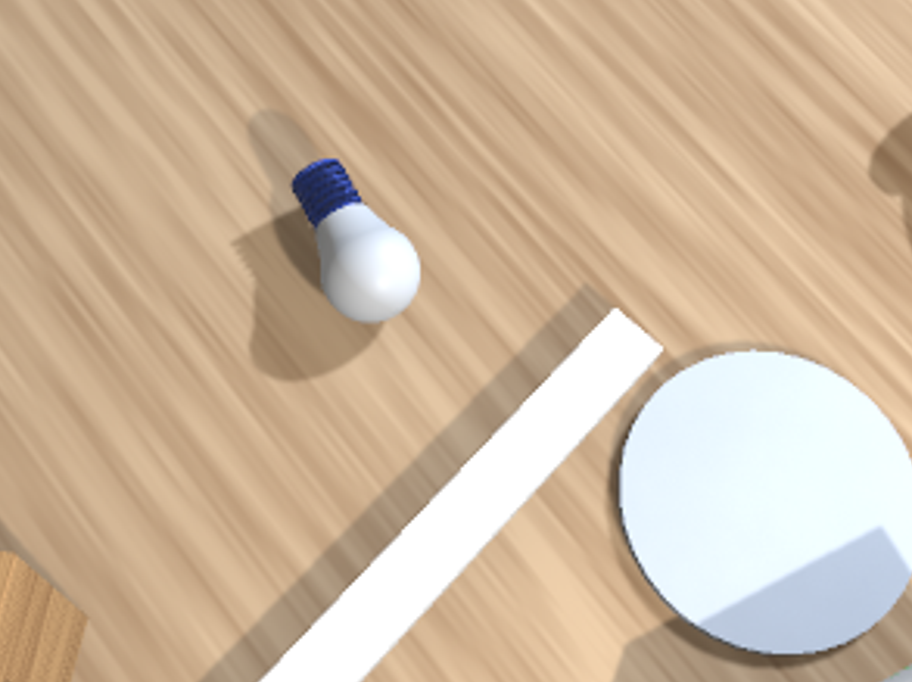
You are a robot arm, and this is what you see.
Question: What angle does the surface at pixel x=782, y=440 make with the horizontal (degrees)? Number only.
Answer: 0

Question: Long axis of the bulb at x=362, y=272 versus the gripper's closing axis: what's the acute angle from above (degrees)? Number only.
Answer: 61

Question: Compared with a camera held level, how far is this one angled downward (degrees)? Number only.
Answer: 69

